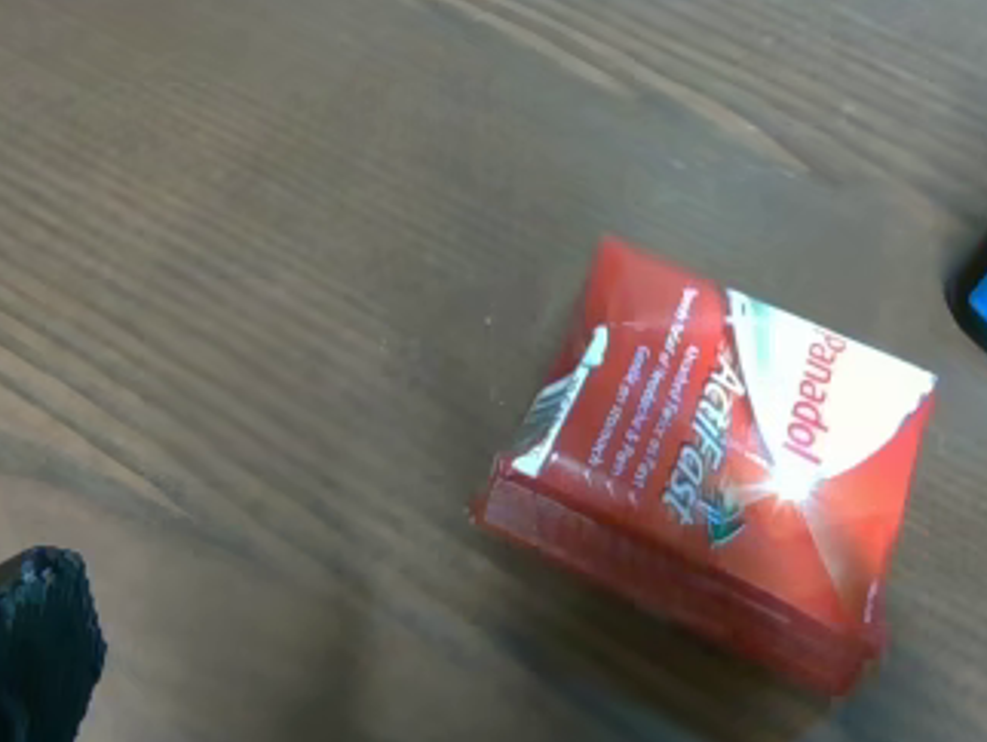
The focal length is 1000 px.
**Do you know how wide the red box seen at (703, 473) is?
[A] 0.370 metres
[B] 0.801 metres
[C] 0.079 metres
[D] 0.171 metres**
C

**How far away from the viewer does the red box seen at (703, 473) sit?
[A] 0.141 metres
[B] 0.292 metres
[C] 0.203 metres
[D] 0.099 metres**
C

